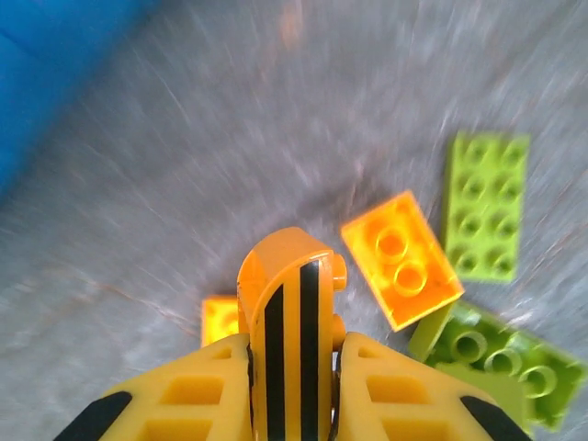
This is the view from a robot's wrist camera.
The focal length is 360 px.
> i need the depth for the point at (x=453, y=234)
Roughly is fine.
Somewhere near 159 millimetres.
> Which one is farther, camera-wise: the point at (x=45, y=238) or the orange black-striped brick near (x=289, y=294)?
Farther: the point at (x=45, y=238)
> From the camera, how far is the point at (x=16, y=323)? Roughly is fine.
Close to 176 millimetres.
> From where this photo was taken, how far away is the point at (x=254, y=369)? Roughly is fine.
71 millimetres or so.
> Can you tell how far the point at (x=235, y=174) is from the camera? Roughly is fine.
170 millimetres from the camera.
